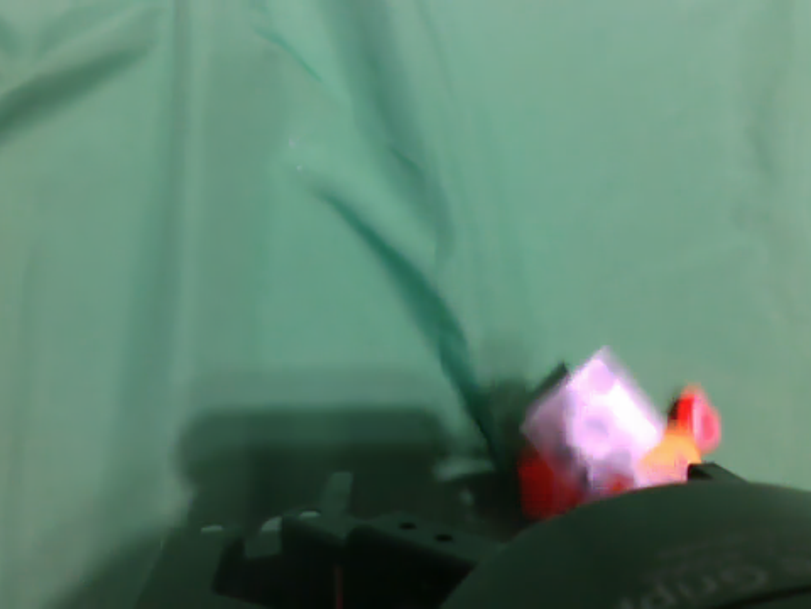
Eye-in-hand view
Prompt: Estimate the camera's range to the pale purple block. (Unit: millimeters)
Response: Roughly 278 millimetres.

